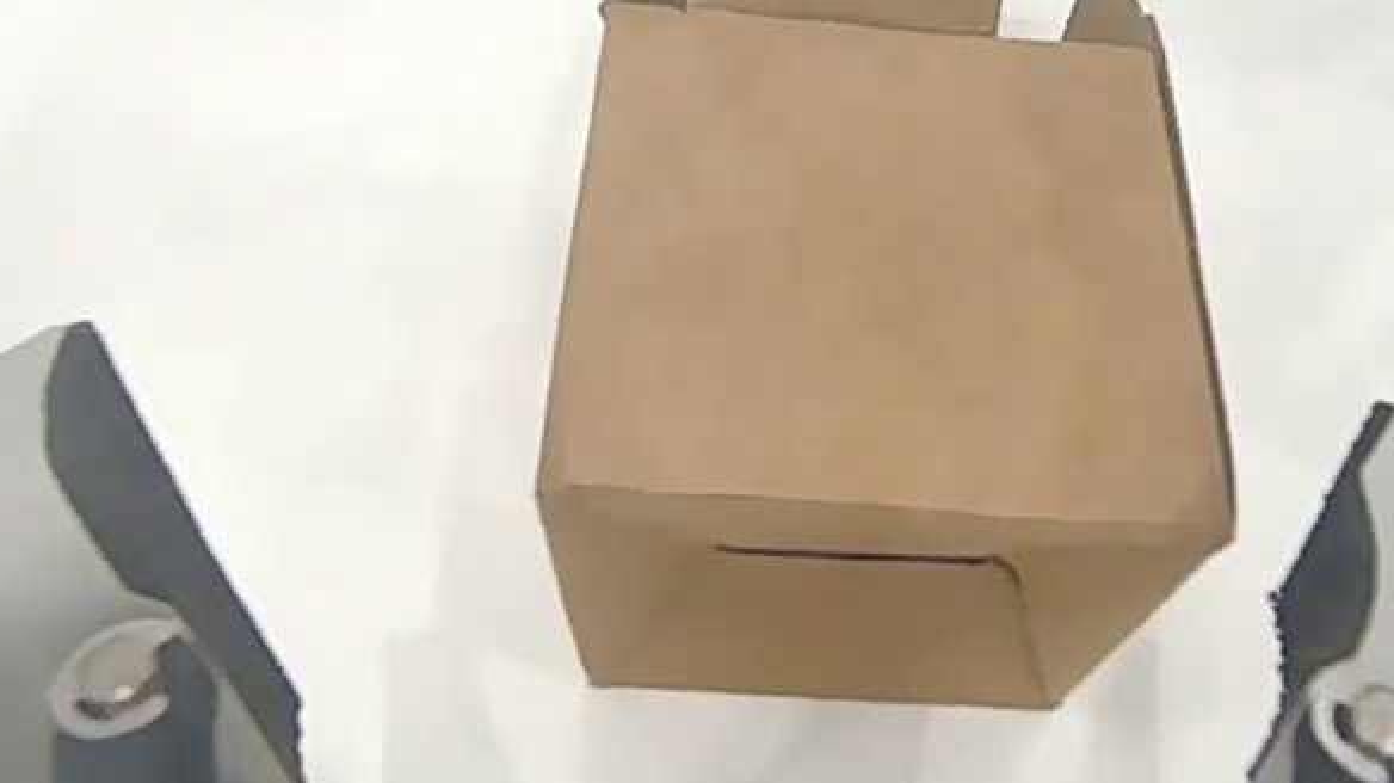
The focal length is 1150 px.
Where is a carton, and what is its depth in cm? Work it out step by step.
Pixel: (881, 347)
Edges: (565, 297), (1210, 335)
Size in the image = √((1210 - 565)² + (335 - 297)²) = 646 px
Actual size ≈ 7.9 cm
Distance from the camera = focal length · actual size / size in the image = 1150 · 7.9 / 646 = 14.1 cm
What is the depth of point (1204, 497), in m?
0.130
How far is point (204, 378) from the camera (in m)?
0.220
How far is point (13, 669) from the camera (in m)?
0.077
